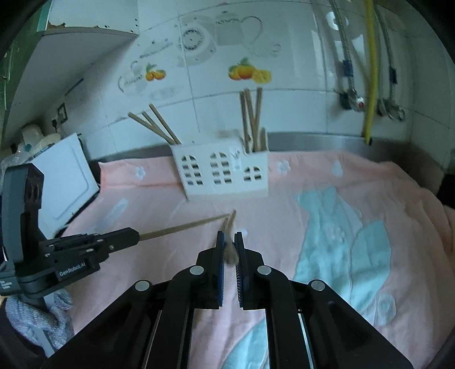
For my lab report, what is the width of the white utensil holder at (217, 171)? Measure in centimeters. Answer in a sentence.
The estimated width of the white utensil holder at (217, 171) is 18.9 cm.
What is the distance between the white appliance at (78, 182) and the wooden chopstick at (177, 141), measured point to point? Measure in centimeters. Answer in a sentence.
Measured in 3D, the distance from the white appliance at (78, 182) to the wooden chopstick at (177, 141) is 44.3 cm.
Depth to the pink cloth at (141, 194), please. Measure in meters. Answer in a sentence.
The pink cloth at (141, 194) sits 0.477 m from the camera.
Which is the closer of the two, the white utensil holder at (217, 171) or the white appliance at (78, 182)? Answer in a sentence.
Of the white utensil holder at (217, 171) and the white appliance at (78, 182), the camera is closer to the white utensil holder.
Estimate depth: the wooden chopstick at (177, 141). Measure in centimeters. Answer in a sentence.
The estimated depth of the wooden chopstick at (177, 141) from the camera is 32.9 cm.
